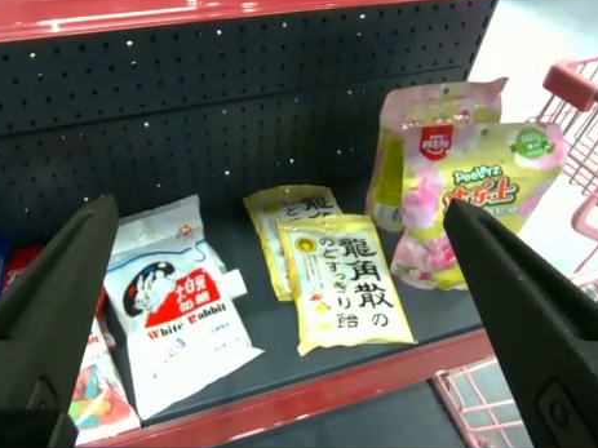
Of the two, the surface at (216,336) and the surface at (370,433), the farther is the surface at (370,433).
Measured from the camera, the surface at (410,298) is 54.1 centimetres away.
The surface at (340,17) and the surface at (162,226) sit about 33.1 centimetres from each other.
In this image, the depth of the surface at (72,52) is roughly 42.3 centimetres.
Along the camera's viewing axis, the surface at (193,199) is 58.3 centimetres out.
From the lens, the surface at (162,226) is about 51.3 centimetres away.
The estimated depth of the surface at (340,17) from the camera is 51.6 centimetres.
